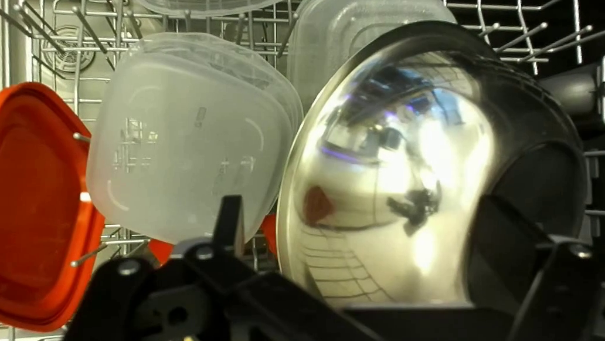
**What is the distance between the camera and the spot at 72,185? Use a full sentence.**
Measured from the camera, the spot at 72,185 is 14.1 inches away.

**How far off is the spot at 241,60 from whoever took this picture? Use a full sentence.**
Looking through the camera, the spot at 241,60 is about 12.7 inches away.

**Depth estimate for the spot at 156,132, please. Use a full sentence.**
From the lens, the spot at 156,132 is about 11.9 inches away.

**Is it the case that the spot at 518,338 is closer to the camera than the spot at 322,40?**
yep

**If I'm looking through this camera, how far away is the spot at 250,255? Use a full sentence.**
From the viewpoint of this photo, the spot at 250,255 is 16.1 inches away.

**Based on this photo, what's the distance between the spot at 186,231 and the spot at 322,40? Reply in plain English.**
Straight-line distance, the spot at 186,231 to the spot at 322,40: 7.9 inches.

